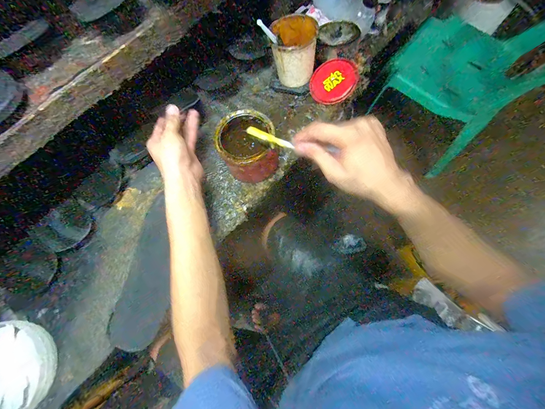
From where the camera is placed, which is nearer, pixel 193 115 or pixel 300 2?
pixel 193 115

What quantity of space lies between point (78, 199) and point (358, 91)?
621 millimetres

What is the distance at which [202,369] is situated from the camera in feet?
0.961

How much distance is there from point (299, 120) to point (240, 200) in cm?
21.5

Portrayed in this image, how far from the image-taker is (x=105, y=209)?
0.489 m

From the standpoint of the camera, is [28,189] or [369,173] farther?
[28,189]

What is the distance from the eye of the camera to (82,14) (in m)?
0.434

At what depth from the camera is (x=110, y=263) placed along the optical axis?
0.467m

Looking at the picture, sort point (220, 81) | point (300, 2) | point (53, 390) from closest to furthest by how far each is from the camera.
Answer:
point (53, 390), point (220, 81), point (300, 2)

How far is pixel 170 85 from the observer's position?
1.671ft

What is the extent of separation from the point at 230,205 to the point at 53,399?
0.425m

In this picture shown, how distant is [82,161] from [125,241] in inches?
6.66

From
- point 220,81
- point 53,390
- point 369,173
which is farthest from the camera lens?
point 220,81

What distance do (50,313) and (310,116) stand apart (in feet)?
2.024

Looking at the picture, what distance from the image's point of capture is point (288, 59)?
0.475 metres

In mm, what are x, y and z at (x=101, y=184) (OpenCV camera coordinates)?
(-334, -39, 483)

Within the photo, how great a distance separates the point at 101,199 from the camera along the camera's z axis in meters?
0.486

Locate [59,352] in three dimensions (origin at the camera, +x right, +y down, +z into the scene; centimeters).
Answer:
(-36.7, 25.5, 42.7)

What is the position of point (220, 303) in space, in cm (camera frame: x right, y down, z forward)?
(-7.3, 14.0, 35.3)

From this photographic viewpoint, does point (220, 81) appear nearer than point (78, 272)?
No

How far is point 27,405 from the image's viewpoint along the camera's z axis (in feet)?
1.257

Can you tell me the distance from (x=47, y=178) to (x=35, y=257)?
5.61 inches

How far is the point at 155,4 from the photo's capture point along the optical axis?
460 mm
